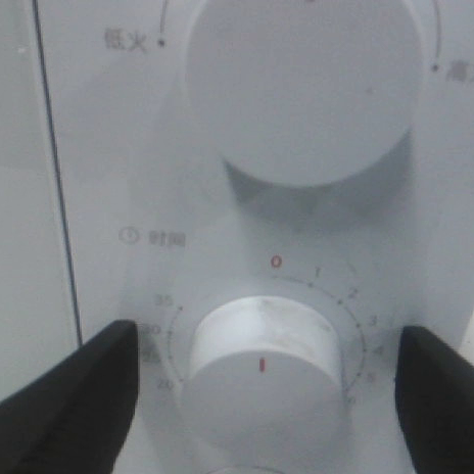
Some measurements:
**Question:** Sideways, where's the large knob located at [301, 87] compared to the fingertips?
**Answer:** 0.3 cm right.

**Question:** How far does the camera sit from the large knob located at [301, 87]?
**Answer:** 7.6 cm.

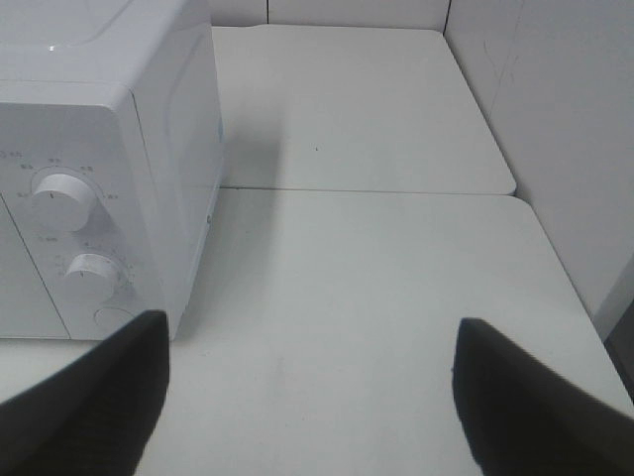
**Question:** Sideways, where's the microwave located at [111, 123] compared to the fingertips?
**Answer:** 11.8 cm left.

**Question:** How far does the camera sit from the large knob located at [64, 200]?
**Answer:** 31.4 cm.

